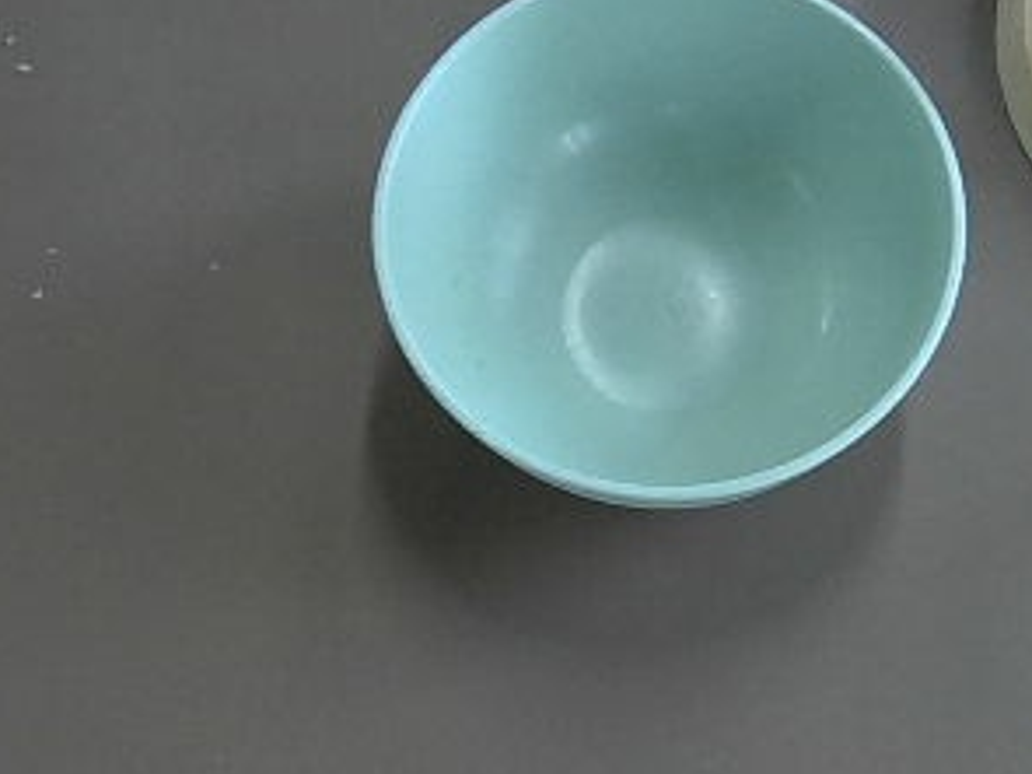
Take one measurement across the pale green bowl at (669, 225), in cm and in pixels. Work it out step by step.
True size ~ 13.2 cm
Opposite edges: (472, 33), (867, 429)
Apparent size = sqrt((867 - 472)**2 + (429 - 33)**2) = 559 px
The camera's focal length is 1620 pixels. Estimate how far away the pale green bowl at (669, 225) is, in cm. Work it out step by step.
Distance = focal length * true size / apparent size = 1620 * 13.2 / 559 = 38.3 cm
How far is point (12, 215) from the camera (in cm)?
43.1
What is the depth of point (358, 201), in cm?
43.1
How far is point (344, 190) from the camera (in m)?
0.431
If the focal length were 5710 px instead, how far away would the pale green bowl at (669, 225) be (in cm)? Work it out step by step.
Distance = focal length * true size / apparent size = 5710 * 13.2 / 559 = 134.8 cm
